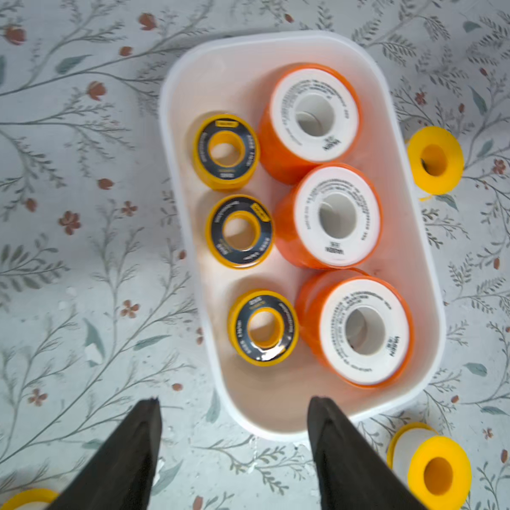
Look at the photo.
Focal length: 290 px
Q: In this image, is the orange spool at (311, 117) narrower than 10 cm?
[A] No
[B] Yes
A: B
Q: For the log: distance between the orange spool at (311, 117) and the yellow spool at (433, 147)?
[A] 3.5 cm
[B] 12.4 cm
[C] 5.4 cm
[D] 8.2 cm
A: B
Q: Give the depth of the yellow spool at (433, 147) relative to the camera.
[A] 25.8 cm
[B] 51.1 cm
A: A
